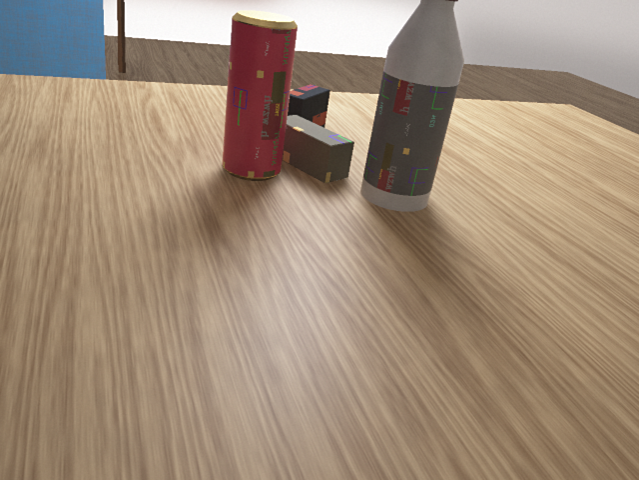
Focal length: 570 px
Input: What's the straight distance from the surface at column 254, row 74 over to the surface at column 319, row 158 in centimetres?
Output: 10.0 centimetres
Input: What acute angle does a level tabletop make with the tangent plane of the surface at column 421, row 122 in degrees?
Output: 90 degrees
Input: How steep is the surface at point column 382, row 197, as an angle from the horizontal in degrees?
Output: 90 degrees
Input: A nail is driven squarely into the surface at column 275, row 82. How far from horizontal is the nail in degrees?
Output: 0 degrees
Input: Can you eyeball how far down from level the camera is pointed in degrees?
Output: 28 degrees
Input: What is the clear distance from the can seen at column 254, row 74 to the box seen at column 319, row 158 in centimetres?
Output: 1.8 centimetres
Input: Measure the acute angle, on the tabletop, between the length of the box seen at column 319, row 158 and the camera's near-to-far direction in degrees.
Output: 48 degrees
